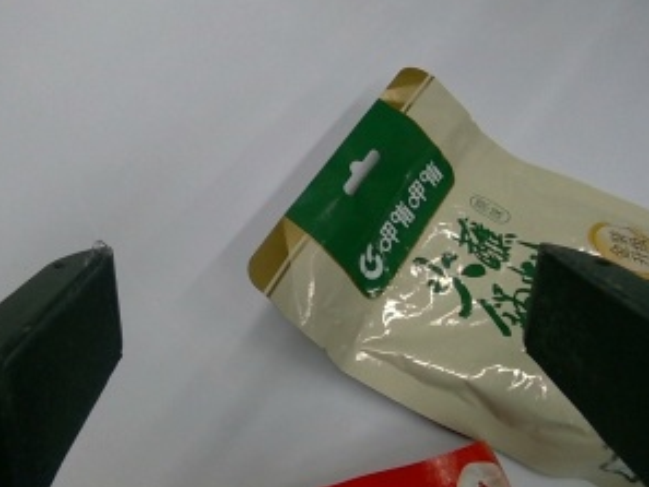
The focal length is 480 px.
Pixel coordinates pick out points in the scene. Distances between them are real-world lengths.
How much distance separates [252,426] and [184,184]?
0.361 ft

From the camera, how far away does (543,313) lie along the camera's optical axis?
9.6 centimetres

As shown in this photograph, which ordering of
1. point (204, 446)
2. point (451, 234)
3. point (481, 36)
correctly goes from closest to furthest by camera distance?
point (204, 446) → point (451, 234) → point (481, 36)

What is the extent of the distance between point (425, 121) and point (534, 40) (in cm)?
10.5

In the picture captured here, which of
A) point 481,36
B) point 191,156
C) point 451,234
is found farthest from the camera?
point 481,36

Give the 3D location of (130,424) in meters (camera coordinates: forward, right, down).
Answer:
(0.164, -0.070, 0.065)

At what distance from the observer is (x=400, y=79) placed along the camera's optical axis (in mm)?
207

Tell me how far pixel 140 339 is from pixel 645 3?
31.5cm

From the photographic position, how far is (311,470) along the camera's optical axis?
0.160 m

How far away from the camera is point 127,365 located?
173 millimetres

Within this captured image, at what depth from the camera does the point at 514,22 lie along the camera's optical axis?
0.882 feet

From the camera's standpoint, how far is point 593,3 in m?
0.278

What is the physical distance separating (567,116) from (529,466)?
16.0 centimetres

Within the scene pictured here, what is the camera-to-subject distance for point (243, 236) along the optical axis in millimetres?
201

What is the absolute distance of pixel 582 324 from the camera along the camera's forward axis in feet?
0.281

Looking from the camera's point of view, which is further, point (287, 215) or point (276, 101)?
point (276, 101)

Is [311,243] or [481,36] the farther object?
[481,36]

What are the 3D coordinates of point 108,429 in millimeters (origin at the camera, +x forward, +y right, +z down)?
(162, -78, 67)

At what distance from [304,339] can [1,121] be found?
0.193 m

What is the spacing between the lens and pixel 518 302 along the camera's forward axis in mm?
181

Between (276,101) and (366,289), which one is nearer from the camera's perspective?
(366,289)

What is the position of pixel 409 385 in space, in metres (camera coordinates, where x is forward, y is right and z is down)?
(0.168, 0.029, 0.049)

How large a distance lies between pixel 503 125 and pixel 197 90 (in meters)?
0.152
